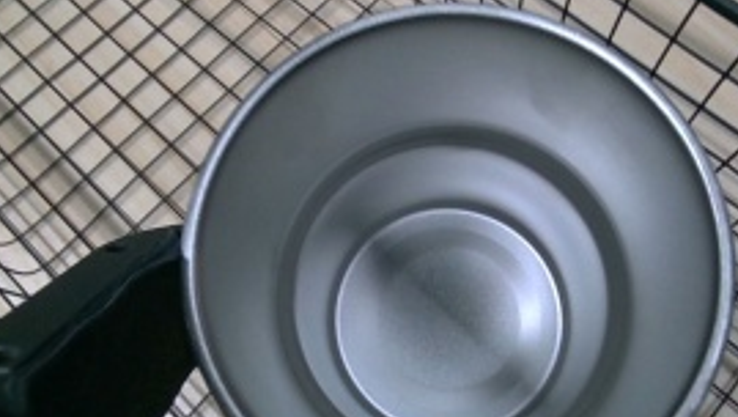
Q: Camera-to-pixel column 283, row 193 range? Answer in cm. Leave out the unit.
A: 10.6
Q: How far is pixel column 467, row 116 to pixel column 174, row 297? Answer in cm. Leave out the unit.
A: 6.0
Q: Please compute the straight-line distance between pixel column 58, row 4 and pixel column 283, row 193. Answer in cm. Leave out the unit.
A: 16.1
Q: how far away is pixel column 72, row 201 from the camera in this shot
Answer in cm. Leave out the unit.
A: 19.2
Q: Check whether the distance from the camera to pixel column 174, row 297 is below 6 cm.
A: no
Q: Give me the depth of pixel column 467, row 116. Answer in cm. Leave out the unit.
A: 10.9
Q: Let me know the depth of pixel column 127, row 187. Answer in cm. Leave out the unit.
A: 19.0
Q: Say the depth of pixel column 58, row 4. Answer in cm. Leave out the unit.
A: 21.7
